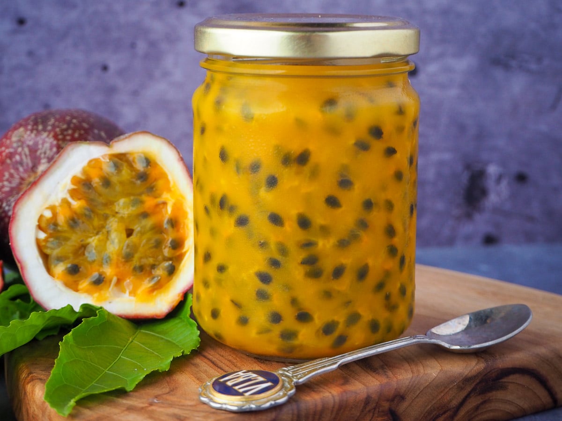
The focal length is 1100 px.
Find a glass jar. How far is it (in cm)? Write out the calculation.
Position in the image: (305, 183)
Edge pixels: (302, 357), (308, 14)
Apparent size = sqrt((308 - 302)^2 + (357 - 14)^2) = 343 px
Actual size: about 10.1 cm
Depth = focal length * actual size / apparent size = 1100 * 10.1 / 343 = 32.4 cm
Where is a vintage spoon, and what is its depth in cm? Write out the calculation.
Position in the image: (293, 376)
Edge pixels: (201, 398), (531, 313)
Apparent size = sqrt((531 - 201)^2 + (398 - 313)^2) = 341 px
Actual size: about 10.0 cm
Depth = focal length * actual size / apparent size = 1100 * 10.0 / 341 = 32.3 cm
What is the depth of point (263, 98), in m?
0.317
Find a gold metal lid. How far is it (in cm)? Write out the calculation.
Position in the image: (306, 35)
Edge pixels: (195, 35), (417, 37)
Apparent size = sqrt((417 - 195)^2 + (37 - 35)^2) = 222 px
Actual size: about 6.3 cm
Depth = focal length * actual size / apparent size = 1100 * 6.3 / 222 = 31.2 cm
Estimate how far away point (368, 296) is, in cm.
32.9
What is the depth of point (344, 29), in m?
0.309
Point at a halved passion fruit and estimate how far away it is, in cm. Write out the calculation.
Position in the image: (109, 228)
Edge pixels: (26, 283), (188, 172)
Apparent size = sqrt((188 - 26)^2 + (283 - 172)^2) = 196 px
Actual size: about 6.7 cm
Depth = focal length * actual size / apparent size = 1100 * 6.7 / 196 = 37.6 cm
